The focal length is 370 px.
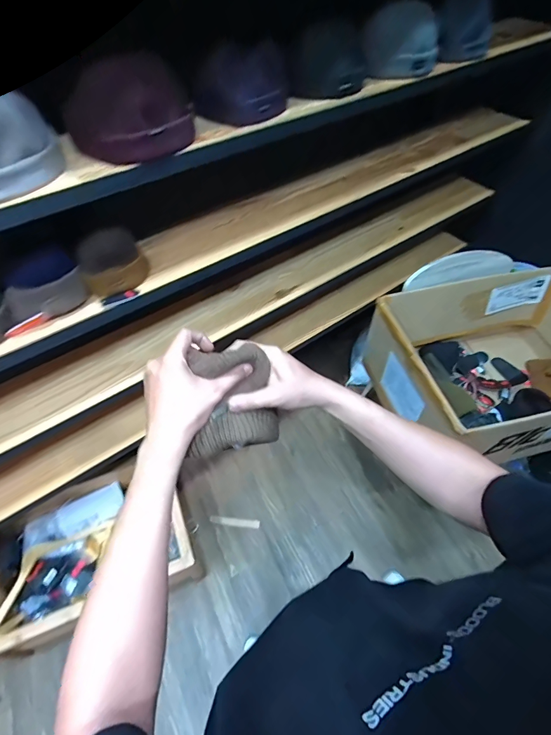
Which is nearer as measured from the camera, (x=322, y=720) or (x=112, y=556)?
(x=322, y=720)

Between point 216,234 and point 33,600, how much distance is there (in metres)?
1.288

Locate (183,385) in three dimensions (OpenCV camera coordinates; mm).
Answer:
(-102, 20, 411)

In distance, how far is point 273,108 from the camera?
650 millimetres

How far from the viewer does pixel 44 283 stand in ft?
2.171

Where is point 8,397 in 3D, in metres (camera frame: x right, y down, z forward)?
(-0.676, 0.076, 0.938)

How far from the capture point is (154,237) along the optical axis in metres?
1.054

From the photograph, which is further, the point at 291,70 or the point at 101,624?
the point at 291,70

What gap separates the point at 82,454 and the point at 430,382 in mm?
1034

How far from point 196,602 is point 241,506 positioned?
0.367 meters

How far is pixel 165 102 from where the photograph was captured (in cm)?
56.0

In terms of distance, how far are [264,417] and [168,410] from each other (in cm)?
12.4

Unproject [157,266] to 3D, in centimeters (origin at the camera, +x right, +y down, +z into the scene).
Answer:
(-34.9, -29.8, 109.9)

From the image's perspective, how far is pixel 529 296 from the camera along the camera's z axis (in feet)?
4.271

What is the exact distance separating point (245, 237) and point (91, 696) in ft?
3.515

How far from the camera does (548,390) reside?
1339mm

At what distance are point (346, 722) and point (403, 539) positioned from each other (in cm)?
142.7

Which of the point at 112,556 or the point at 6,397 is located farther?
the point at 6,397

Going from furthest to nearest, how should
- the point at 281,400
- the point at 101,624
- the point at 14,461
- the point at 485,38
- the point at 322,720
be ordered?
1. the point at 14,461
2. the point at 485,38
3. the point at 281,400
4. the point at 101,624
5. the point at 322,720

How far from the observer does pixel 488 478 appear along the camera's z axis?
44.4cm

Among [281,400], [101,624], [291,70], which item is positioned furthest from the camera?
[291,70]

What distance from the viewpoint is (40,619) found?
1.124m

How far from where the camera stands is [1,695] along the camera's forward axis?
47.04 inches
